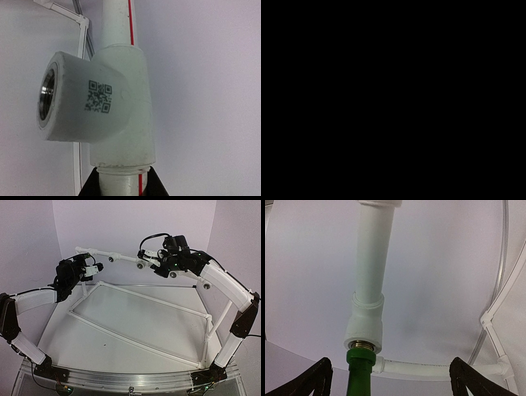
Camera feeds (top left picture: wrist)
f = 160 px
measured fingertip distance to the white pipe at [113, 190]	3 centimeters.
